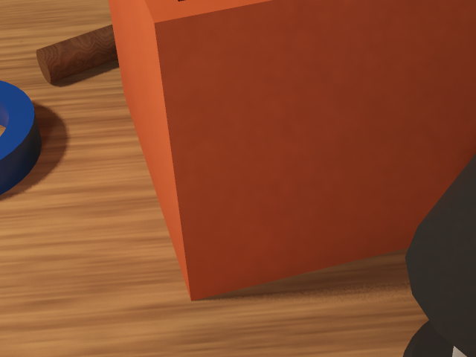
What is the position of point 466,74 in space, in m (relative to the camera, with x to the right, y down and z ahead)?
(0.110, -0.050, 0.442)

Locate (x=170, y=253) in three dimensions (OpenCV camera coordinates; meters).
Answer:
(-0.038, 0.042, 0.516)

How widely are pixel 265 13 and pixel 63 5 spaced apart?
1.252 feet

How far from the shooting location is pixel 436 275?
325 mm

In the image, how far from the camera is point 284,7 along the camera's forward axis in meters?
0.390

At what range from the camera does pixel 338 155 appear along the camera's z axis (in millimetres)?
452

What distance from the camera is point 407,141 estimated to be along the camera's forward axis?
45.9cm

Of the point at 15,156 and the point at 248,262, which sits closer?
the point at 248,262

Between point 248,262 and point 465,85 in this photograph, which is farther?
point 248,262

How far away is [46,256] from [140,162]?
0.093m

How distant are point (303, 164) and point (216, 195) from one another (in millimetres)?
45

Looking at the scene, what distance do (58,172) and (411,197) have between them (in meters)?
0.223

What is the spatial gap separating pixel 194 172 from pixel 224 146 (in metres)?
0.019

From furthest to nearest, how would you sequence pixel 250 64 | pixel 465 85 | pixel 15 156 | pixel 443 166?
pixel 15 156
pixel 443 166
pixel 465 85
pixel 250 64

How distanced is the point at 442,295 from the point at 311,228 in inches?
6.10

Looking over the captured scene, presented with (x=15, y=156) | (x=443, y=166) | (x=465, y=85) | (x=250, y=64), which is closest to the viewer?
(x=250, y=64)

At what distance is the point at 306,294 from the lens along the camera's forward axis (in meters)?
0.487

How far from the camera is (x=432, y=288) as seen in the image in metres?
0.330

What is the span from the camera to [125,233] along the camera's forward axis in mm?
531

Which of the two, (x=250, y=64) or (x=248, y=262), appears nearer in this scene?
(x=250, y=64)

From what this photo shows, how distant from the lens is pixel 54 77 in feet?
2.100

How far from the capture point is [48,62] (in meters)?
0.633

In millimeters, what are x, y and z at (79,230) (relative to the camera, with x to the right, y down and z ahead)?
(-92, 30, 535)
